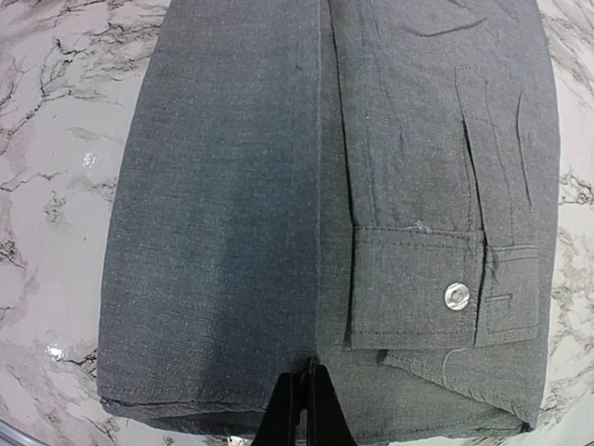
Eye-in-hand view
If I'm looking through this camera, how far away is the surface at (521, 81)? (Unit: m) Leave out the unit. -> 0.153
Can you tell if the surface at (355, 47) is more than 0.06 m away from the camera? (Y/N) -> Y.
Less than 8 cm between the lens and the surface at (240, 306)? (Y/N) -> N.
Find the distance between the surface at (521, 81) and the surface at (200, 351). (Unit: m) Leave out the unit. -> 0.237
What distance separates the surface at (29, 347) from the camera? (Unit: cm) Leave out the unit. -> 12.9
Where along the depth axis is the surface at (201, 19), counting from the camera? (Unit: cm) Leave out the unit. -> 14.4
